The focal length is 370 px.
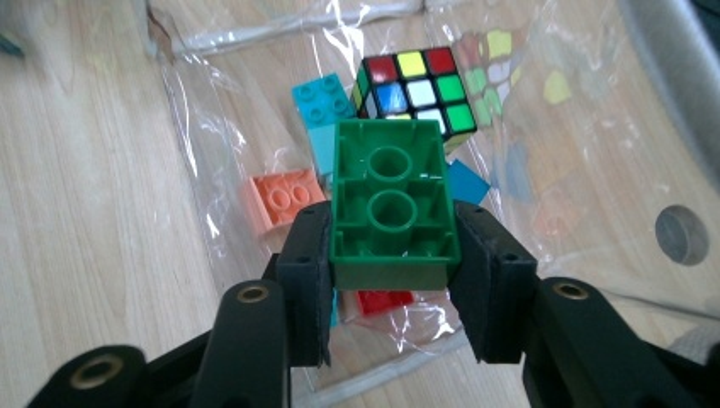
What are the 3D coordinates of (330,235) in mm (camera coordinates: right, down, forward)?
(-7, 7, 84)

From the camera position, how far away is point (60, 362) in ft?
0.649

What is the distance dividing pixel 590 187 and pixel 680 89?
14.5 cm

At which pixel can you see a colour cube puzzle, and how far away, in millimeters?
(411, 87), 208 millimeters

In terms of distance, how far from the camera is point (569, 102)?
0.990 feet

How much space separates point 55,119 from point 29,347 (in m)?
0.131

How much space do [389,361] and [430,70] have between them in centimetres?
17.6

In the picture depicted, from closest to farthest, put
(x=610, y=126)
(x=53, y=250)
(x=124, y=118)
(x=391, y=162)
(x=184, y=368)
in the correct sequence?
(x=184, y=368) < (x=391, y=162) < (x=53, y=250) < (x=124, y=118) < (x=610, y=126)

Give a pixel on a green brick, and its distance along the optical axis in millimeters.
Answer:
[391,199], 87 millimeters

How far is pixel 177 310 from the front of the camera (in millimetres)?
214

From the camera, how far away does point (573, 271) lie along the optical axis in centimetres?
26.8

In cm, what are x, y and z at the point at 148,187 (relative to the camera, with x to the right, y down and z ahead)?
(-12.9, -1.0, 22.5)

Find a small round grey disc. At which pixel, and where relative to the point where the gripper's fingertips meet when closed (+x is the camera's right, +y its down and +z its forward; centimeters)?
(680,235), offset (24.9, 1.9, 18.2)

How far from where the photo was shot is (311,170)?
0.767 feet

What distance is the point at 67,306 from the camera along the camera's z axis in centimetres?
20.4

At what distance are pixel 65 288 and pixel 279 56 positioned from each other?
0.193 metres

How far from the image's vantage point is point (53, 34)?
23.5 cm

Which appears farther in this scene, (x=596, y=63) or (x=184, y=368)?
(x=596, y=63)

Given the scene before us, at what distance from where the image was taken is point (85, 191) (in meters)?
0.218

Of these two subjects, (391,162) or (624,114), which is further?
(624,114)
